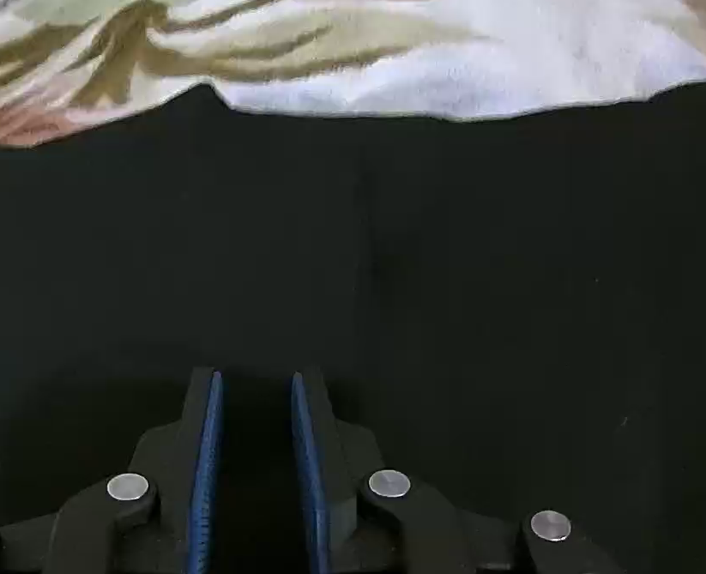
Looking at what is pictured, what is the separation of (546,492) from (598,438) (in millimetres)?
17

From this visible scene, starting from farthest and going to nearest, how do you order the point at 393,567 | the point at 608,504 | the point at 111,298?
1. the point at 111,298
2. the point at 608,504
3. the point at 393,567

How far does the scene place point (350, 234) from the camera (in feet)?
0.51

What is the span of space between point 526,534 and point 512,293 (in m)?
0.07

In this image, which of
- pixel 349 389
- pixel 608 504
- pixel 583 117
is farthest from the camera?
pixel 583 117

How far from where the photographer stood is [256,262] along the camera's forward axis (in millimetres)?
150

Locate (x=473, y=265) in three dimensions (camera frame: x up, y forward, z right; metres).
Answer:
(0.006, 0.143, 0.034)

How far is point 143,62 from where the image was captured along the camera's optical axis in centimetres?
30.7

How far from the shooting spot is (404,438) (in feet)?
0.37

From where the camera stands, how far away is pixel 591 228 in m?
0.15

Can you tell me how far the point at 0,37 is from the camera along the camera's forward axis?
1.099 feet

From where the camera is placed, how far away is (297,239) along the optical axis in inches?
6.09

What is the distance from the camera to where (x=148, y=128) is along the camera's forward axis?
8.10 inches

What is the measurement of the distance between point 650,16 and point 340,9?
179mm

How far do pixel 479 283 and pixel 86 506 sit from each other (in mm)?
107

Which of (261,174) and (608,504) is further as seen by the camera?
(261,174)

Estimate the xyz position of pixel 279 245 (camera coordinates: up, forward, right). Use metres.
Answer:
(0.012, 0.154, -0.022)

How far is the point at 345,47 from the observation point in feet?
0.82

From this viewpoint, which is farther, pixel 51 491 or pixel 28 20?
pixel 28 20

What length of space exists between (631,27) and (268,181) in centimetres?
21.2

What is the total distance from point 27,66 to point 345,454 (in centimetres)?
40.1

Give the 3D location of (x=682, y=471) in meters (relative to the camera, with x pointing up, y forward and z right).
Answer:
(-0.042, 0.099, 0.078)

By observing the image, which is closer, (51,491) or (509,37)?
(51,491)
